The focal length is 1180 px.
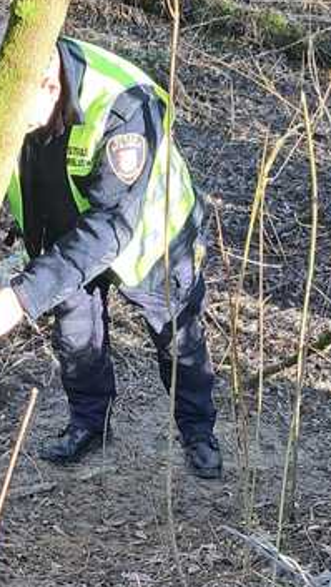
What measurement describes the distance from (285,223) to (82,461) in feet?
8.65

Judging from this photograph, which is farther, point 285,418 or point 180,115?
point 180,115

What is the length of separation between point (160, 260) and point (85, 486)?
2.87 ft

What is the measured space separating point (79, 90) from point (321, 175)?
342 centimetres

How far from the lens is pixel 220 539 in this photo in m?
3.66

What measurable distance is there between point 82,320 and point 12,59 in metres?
1.34

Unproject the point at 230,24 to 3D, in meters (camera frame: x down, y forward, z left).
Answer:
(-1.85, 8.20, -0.44)

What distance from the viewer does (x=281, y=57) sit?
8.04 meters

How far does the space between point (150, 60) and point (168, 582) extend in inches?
206

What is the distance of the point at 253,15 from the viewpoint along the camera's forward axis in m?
8.09

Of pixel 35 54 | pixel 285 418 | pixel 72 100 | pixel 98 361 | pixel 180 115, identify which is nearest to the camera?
pixel 35 54

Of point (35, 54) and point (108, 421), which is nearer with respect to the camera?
point (35, 54)

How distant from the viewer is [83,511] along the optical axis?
398 cm

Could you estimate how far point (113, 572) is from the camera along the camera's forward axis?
3407 mm

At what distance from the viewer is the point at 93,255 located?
141 inches

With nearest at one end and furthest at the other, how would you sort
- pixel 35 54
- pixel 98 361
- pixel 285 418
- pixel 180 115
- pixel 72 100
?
1. pixel 35 54
2. pixel 72 100
3. pixel 98 361
4. pixel 285 418
5. pixel 180 115

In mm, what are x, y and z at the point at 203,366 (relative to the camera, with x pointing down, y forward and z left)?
(263, 4241, -137)

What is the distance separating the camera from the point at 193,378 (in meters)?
4.24

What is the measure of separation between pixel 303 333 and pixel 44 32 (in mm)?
1002

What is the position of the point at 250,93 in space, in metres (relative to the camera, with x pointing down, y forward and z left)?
(-1.32, 7.88, -0.56)

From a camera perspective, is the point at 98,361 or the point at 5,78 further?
the point at 98,361

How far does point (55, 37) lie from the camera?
306 centimetres

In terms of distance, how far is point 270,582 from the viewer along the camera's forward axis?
2.95 m
